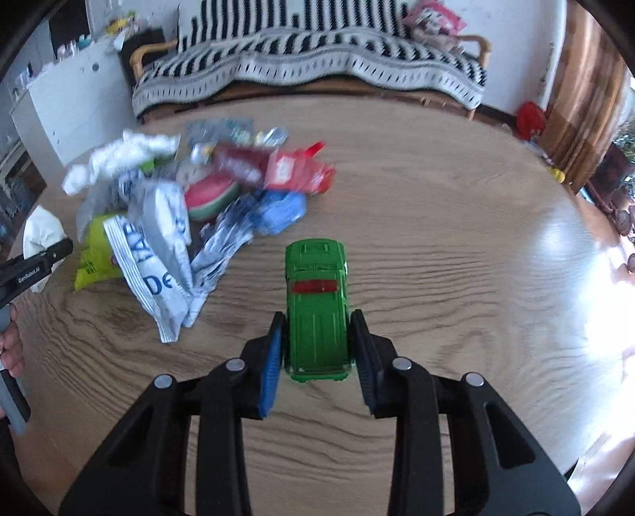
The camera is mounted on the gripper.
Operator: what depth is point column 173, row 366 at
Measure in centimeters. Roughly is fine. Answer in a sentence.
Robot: Looking through the camera, point column 173, row 366 is about 14 centimeters away.
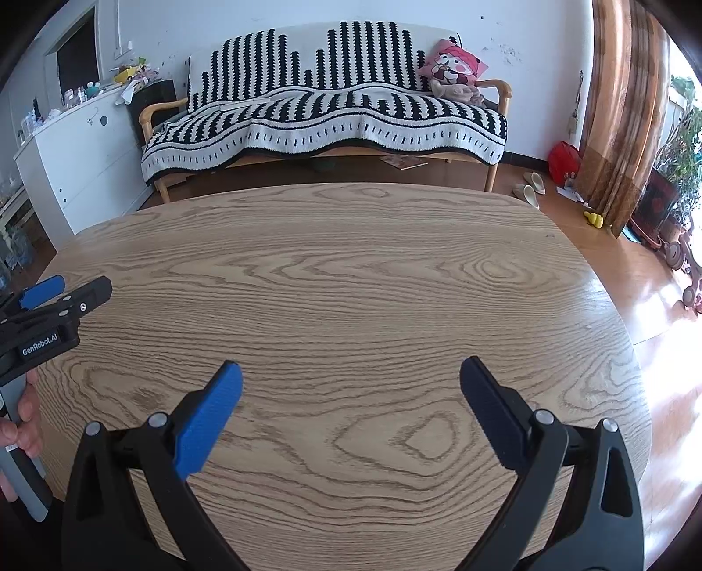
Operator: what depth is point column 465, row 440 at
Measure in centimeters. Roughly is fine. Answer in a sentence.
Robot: Looking through the camera, point column 465, row 440 is about 17 centimeters away.
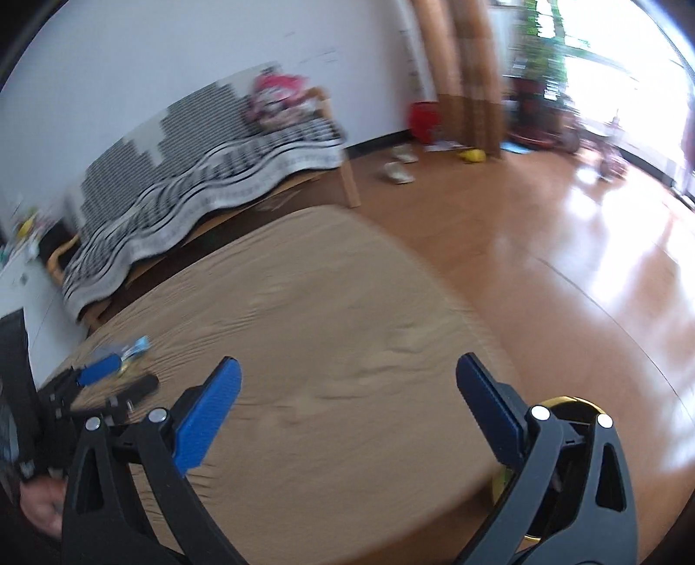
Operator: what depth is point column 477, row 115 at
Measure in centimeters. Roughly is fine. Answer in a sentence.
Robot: Looking through the camera, point column 477, row 115 is about 134 centimeters away.
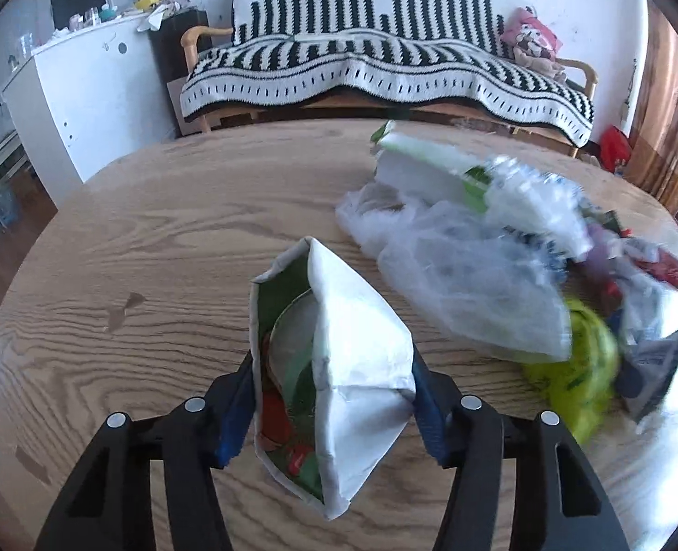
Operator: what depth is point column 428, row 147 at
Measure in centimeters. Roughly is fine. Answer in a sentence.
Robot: Looking through the camera, point column 428, row 147 is about 19 centimeters away.
